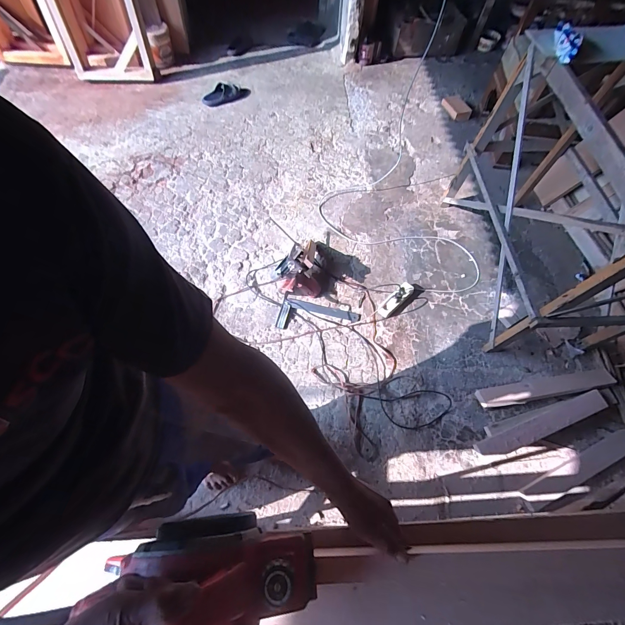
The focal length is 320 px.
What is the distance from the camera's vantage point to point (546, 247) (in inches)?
66.21

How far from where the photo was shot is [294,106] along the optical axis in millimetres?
2025

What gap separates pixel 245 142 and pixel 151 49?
908 mm

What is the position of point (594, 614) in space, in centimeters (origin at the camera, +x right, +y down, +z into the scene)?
(42.7, 45.8, 47.8)

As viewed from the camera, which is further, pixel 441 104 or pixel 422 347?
pixel 441 104

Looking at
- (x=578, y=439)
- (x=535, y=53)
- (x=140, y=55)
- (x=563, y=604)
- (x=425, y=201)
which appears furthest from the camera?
(x=140, y=55)

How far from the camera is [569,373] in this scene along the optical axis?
4.393 ft

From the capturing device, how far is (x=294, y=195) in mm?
1792

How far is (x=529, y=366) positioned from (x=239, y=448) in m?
1.288

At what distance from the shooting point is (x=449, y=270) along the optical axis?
1576mm

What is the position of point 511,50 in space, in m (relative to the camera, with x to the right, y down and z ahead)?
(1.176, -1.550, 1.870)

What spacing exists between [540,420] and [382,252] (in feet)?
3.211

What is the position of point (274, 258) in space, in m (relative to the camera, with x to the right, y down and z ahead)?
(-0.193, -0.272, 1.591)

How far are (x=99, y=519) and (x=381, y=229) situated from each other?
161.3 centimetres

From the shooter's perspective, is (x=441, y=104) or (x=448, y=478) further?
(x=441, y=104)

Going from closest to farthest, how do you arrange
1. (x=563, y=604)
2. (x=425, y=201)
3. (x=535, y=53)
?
(x=563, y=604) → (x=535, y=53) → (x=425, y=201)

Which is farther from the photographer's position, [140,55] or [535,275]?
[140,55]

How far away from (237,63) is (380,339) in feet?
7.178

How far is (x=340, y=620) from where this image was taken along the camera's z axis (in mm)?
464

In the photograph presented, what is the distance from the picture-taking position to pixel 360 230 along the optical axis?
166.0 cm

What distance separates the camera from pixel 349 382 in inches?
51.50

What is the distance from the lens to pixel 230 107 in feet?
6.708

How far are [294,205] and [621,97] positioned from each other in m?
1.602
